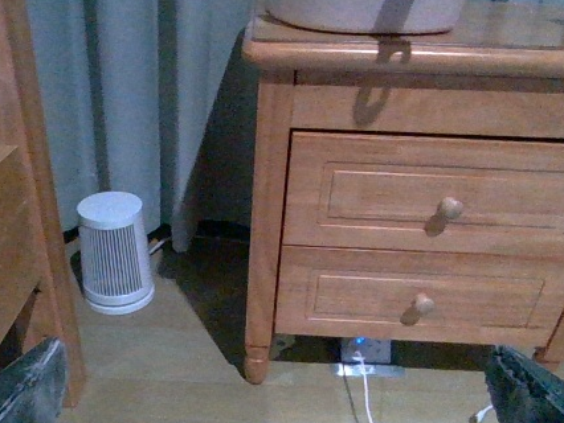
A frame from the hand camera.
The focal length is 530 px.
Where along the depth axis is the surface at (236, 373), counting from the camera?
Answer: Around 80.6cm.
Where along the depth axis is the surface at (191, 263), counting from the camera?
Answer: Around 106.5cm.
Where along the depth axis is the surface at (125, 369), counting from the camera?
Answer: Around 79.5cm.
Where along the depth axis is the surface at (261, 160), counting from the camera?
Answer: Around 62.1cm.
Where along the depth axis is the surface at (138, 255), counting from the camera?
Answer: Around 90.8cm.
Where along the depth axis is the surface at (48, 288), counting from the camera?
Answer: Around 60.4cm.
